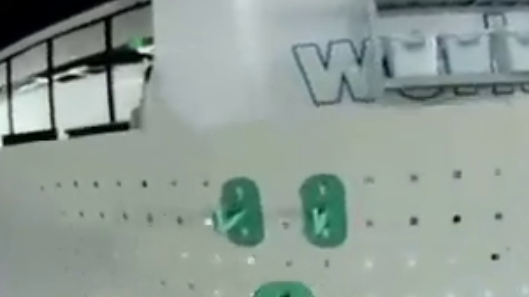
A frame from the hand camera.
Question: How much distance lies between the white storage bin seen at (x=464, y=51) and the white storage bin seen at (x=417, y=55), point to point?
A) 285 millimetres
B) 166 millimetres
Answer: A

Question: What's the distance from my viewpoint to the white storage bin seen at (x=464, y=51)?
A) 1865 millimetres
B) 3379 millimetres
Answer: A

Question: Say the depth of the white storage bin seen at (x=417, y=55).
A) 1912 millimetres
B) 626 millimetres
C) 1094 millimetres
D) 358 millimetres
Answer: A

